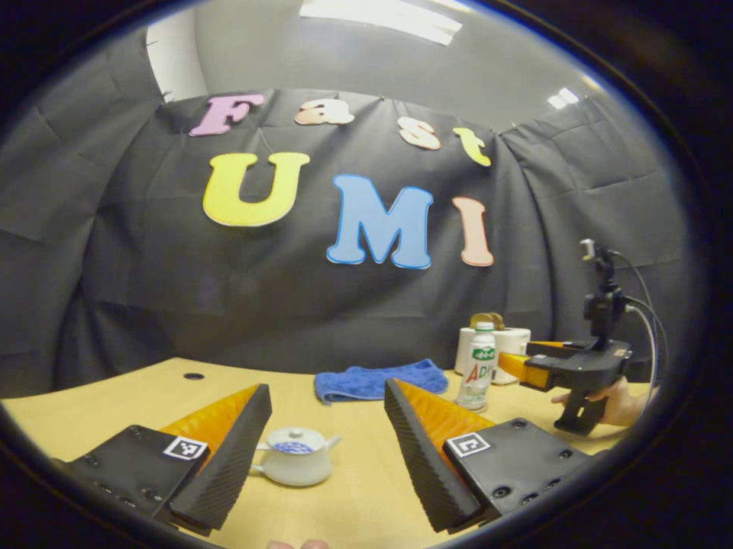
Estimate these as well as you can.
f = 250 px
Relative to the camera, the bottle seen at (477, 367) is deeper than the small white teapot seen at (296, 465) by 23.8 cm.
The range from the camera to the point at (324, 393) is 49.0 cm.
The distance of the small white teapot seen at (296, 465) from the point at (365, 257) is about 64.3 cm.
The bottle seen at (477, 367) lies at a distance from the point at (353, 462) of about 30.4 cm.
The distance between the camera and the point at (228, 319) comes out to 61.8 cm.
Along the camera's viewing axis, the point at (447, 312) is 79.1 cm out.
From the camera, the point at (324, 182) is more distant than the point at (353, 462) by 49.9 cm.
